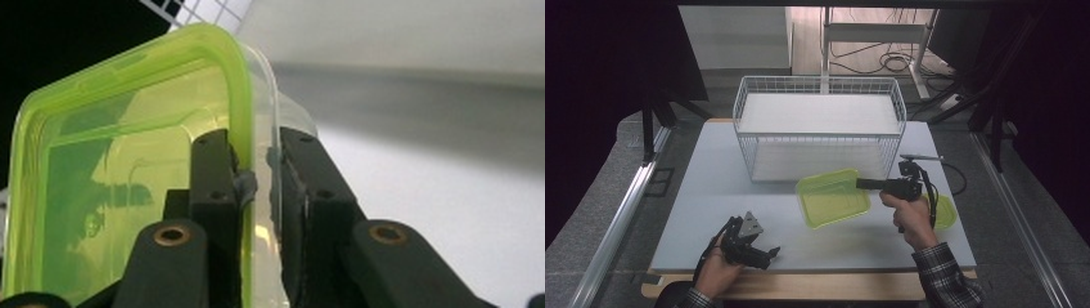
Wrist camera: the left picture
Q1. Estimate how far from the lens the spot at pixel (16, 52) is.
A1. 103.6 cm.

Q2. What's the as-the-crow-flies distance from the spot at pixel (367, 175) to the spot at pixel (427, 39)?
A2. 8.3 cm.

Q3. Give me the direct distance from the spot at pixel (302, 67) to the spot at pixel (385, 278).
A3. 27.4 cm.

Q4. The spot at pixel (320, 9) is how far from the spot at pixel (16, 52)?
A4. 99.7 cm.

Q5. Camera-to-spot at pixel (427, 39) range?
A5. 25.4 cm.

Q6. At what distance from the camera does the spot at pixel (320, 9) appear?
A6. 33.3 cm.

Q7. Can you tell how far the spot at pixel (385, 278) is from the camera?
A7. 6.5 cm.

Q8. Between the spot at pixel (302, 67) and the spot at pixel (367, 175), which is nearer the lens?
A8. The spot at pixel (367, 175).

